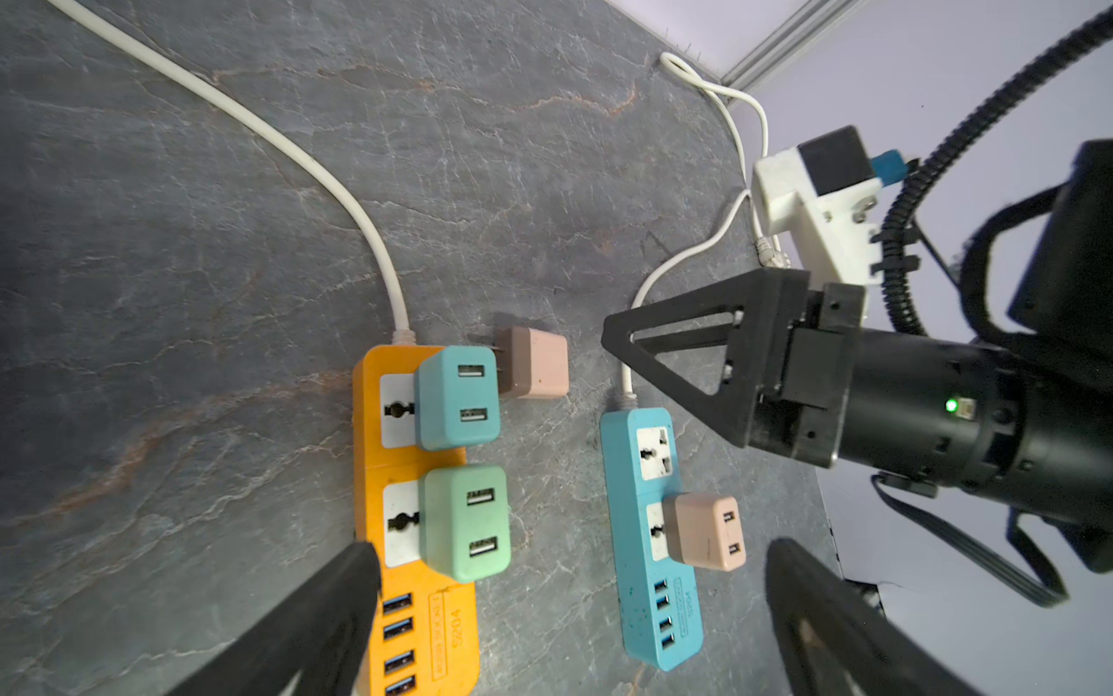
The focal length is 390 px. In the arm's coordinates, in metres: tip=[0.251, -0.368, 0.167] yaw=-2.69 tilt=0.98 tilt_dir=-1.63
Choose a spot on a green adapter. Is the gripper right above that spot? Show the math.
Green adapter: at (467, 521)
Going straight down, the gripper lands at: (434, 538)
Offset right in the image ≈ 0.008 m
Offset up in the image ≈ 0.006 m
Image right, in the arm's axes = (cos(yaw), sin(yaw)) = (cos(-2.69), sin(-2.69)) = (-0.900, -0.436)
Image up, in the arm's axes = (-sin(yaw), cos(yaw)) = (0.436, -0.900)
Move = offset right × image right + offset up × image up = 0.008 × (-0.900, -0.436) + 0.006 × (0.436, -0.900) = (-0.005, -0.009) m
Target = tip + move = (0.251, -0.368) + (-0.005, -0.009) = (0.246, -0.377) m
Length of the move = √((-0.005)² + (-0.009)²) = 0.010 m
Lined up (within 0.02 m)? 0.010 < 0.02, so yes
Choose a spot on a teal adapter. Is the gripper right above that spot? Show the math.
Teal adapter: at (458, 398)
Going straight down, the gripper lands at: (434, 538)
Offset right in the image ≈ 0.001 m
Offset up in the image ≈ 0.052 m
Image right, in the arm's axes = (cos(yaw), sin(yaw)) = (cos(-2.69), sin(-2.69)) = (-0.900, -0.436)
Image up, in the arm's axes = (-sin(yaw), cos(yaw)) = (0.436, -0.900)
Move = offset right × image right + offset up × image up = 0.001 × (-0.900, -0.436) + 0.052 × (0.436, -0.900) = (0.022, -0.047) m
Target = tip + move = (0.251, -0.368) + (0.022, -0.047) = (0.273, -0.415) m
Length of the move = √(0.022² + (-0.047)²) = 0.052 m
Lined up (within 0.02 m)? 0.052 ≥ 0.02, so no
